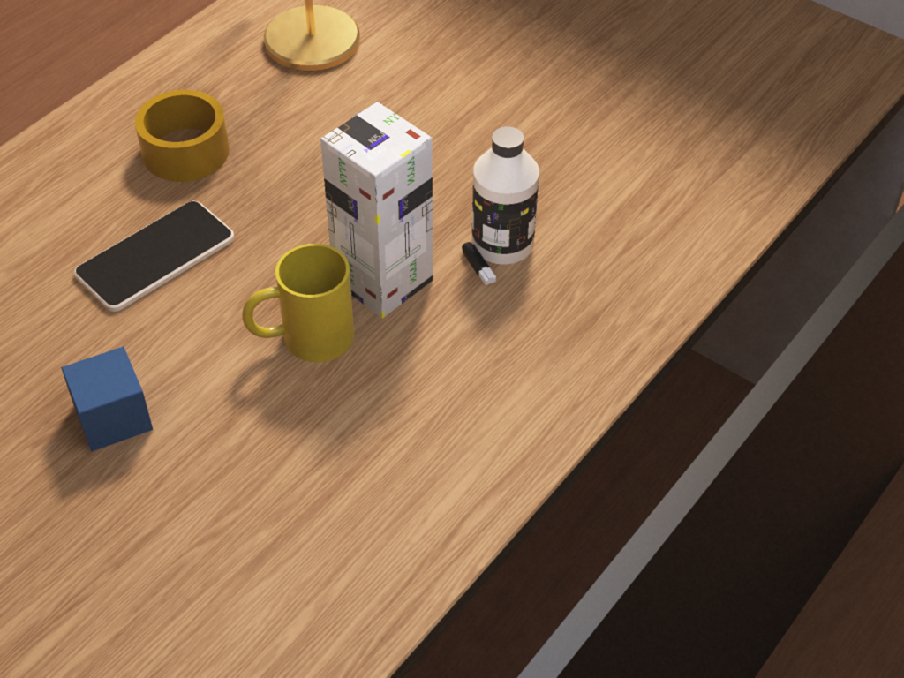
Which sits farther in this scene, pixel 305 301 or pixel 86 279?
pixel 86 279

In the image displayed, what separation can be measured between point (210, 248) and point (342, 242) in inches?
6.32

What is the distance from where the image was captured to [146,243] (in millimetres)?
1398

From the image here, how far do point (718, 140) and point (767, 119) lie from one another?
0.07m

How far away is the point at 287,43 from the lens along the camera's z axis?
1599mm

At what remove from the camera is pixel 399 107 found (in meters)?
1.55

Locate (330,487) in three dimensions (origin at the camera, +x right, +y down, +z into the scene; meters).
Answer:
(-0.107, 0.132, 1.216)

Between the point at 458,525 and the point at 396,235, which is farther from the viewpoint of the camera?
the point at 396,235

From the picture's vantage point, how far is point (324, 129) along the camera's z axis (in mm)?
1524

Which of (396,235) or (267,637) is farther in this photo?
(396,235)

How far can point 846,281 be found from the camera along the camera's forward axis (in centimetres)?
112.1

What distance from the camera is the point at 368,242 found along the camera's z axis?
1.28 metres

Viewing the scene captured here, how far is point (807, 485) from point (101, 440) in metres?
0.69

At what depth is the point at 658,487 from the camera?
2.07 metres

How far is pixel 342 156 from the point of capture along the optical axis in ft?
4.00

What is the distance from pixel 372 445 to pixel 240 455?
0.12 meters

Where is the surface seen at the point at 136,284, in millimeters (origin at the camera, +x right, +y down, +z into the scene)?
(-312, -54, 1361)
